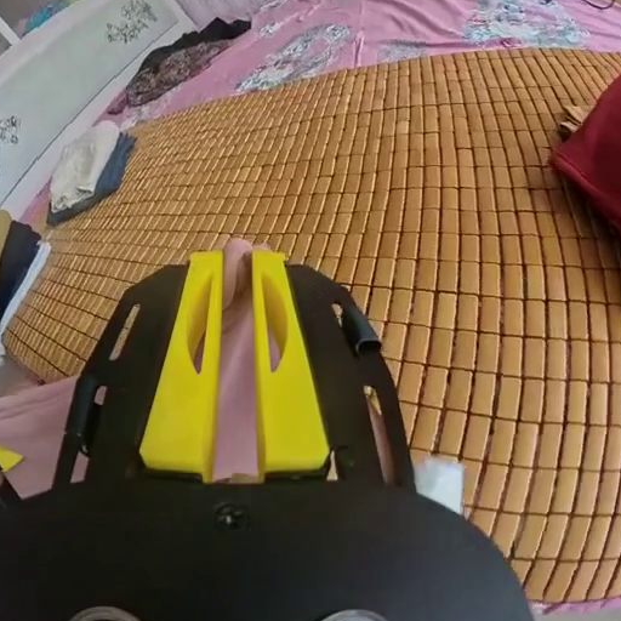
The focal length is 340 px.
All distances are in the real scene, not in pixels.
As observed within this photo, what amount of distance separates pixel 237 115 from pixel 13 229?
0.61 m

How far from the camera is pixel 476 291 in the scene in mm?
343

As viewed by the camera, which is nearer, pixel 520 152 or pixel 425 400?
pixel 425 400

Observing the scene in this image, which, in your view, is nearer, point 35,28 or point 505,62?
point 505,62

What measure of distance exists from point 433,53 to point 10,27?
1643mm

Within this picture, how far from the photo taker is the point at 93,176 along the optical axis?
0.68 meters

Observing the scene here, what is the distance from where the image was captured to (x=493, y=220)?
0.37 m

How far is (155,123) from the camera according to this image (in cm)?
87.1

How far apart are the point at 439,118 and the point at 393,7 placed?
2.009 feet

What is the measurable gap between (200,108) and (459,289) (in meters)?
0.82

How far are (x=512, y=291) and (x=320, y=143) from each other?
39.1cm

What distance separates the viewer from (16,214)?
0.90 m

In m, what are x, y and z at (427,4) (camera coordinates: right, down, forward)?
(0.385, -0.814, 0.690)

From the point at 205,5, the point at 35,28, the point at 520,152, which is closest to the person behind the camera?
the point at 520,152

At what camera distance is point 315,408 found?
7.3 cm

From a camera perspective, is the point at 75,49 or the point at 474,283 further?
the point at 75,49

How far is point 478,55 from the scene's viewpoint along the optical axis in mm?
523

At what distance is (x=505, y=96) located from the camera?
452mm

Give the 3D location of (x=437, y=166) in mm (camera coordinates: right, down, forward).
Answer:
(182, -188, 435)

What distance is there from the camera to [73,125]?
3.353 feet

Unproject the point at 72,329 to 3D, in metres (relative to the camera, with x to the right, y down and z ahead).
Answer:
(-0.425, 0.049, 0.519)

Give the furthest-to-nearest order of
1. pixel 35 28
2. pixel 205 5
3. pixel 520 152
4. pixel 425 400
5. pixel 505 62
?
pixel 205 5 > pixel 35 28 > pixel 505 62 > pixel 520 152 > pixel 425 400

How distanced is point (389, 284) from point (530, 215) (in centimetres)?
19.3
